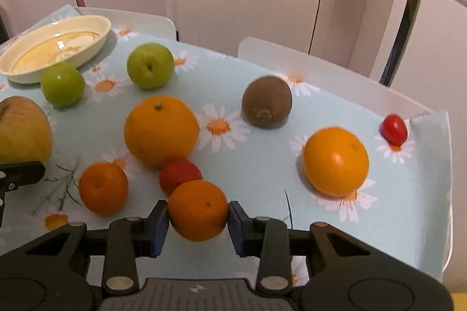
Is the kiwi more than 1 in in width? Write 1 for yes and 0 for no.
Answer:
1
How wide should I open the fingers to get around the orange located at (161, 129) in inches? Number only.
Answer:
2.3
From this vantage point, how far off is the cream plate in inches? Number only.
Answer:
15.6
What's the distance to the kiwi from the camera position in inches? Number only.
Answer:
9.2
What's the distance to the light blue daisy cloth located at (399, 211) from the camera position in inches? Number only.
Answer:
7.1
